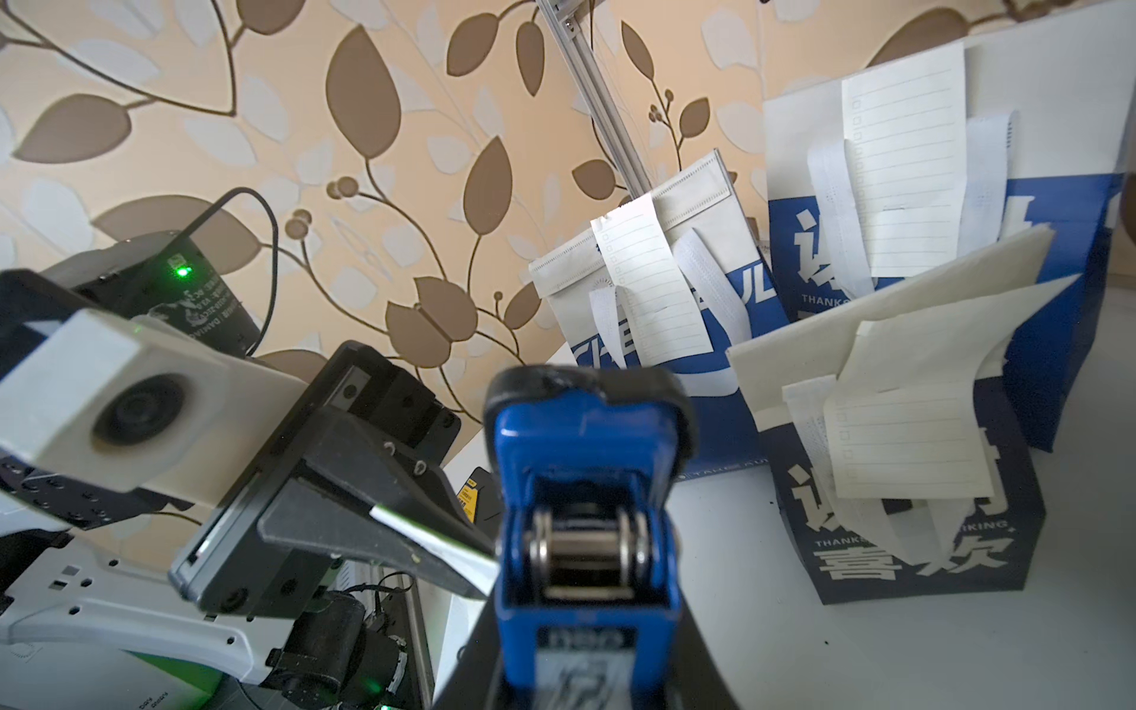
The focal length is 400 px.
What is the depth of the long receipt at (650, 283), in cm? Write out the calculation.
Physical size ≈ 13.4 cm
Edges: (623, 206), (677, 357)
Size in the image = √((677 − 623)² + (357 − 206)²) = 160 px
Distance = focal length × physical size / size in the image = 400 × 13.4 / 160 = 33.5 cm
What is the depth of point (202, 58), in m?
0.494
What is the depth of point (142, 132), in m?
0.489
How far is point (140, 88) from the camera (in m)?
0.478
